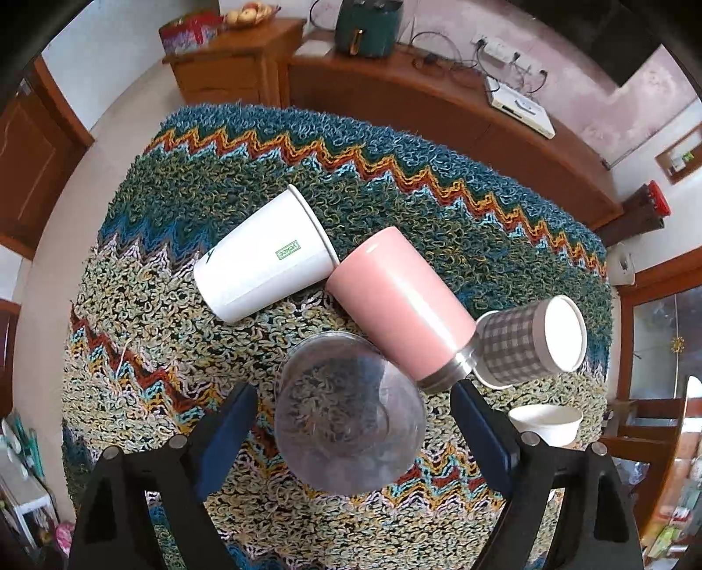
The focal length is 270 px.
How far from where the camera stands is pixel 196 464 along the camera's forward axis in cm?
6.2

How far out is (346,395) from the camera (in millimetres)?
86

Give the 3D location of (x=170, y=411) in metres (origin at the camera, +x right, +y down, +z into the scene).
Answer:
(-0.150, 0.083, 0.172)

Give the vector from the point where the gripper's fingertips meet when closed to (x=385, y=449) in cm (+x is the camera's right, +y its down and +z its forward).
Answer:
(0.9, 1.2, -4.5)

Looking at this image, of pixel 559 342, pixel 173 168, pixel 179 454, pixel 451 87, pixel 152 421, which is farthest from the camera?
pixel 451 87

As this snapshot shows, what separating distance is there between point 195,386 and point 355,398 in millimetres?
161

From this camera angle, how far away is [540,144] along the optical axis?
28.85 inches

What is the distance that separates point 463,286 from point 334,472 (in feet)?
0.630

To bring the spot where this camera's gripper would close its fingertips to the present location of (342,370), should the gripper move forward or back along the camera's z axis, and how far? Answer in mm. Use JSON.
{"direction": "back", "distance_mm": 41}

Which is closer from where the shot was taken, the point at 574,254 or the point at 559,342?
the point at 559,342

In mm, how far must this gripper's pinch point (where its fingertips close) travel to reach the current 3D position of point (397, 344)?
42

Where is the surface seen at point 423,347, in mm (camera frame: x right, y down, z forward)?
(40, 22, 154)

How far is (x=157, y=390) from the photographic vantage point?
17.2 centimetres

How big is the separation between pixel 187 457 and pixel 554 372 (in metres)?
0.201

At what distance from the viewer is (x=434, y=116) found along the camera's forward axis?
0.815 meters

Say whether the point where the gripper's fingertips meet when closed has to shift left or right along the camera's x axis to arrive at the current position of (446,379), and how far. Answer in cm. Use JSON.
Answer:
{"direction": "right", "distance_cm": 5.5}

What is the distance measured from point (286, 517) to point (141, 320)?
0.208 m

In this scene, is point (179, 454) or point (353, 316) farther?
point (353, 316)

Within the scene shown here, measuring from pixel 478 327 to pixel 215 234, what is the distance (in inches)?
9.35

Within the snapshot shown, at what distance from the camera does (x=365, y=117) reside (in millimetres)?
918

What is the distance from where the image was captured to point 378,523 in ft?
0.581

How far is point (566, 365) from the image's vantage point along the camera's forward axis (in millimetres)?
133

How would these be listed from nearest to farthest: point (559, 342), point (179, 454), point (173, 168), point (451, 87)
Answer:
point (179, 454) → point (559, 342) → point (173, 168) → point (451, 87)

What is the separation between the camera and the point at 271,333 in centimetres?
19.6

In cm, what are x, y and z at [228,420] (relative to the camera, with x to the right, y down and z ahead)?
(-4.6, 4.0, 8.5)

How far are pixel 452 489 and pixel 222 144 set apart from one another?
40.6cm

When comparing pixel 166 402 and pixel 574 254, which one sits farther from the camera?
pixel 574 254
